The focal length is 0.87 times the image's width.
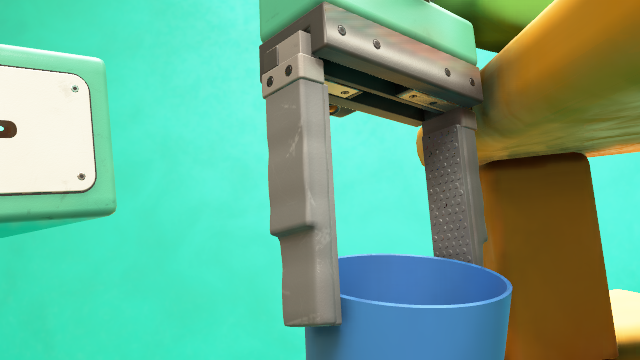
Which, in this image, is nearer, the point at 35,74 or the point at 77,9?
the point at 35,74

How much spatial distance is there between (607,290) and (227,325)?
264.0 centimetres

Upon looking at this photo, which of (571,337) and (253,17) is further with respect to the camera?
(253,17)

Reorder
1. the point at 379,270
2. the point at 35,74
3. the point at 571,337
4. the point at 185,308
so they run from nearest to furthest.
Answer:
1. the point at 35,74
2. the point at 379,270
3. the point at 571,337
4. the point at 185,308

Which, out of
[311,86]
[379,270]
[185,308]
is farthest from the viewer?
[185,308]

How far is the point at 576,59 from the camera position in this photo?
7.89 inches

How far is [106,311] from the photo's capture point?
286.4 centimetres

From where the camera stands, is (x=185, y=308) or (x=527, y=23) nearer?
(x=527, y=23)

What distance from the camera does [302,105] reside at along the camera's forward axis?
0.22 m

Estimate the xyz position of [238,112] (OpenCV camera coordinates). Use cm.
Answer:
(-43.2, -35.8, 295.8)

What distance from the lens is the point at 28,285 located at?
2.87m

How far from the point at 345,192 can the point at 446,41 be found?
2.65 metres

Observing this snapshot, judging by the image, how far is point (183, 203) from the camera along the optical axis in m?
2.92

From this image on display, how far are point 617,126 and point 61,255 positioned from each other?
302.1 cm

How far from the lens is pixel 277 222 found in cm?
22.4

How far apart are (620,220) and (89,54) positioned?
294.3cm

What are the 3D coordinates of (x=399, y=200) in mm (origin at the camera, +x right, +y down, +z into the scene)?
(417, 108, 2929)

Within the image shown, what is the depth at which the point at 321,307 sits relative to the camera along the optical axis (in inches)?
8.11

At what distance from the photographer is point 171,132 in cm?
294.5

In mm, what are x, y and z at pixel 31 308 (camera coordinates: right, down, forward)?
(-1478, 659, 2861)

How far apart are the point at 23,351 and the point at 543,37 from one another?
10.522ft

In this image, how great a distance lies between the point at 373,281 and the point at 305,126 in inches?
4.17

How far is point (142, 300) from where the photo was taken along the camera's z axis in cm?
287.0
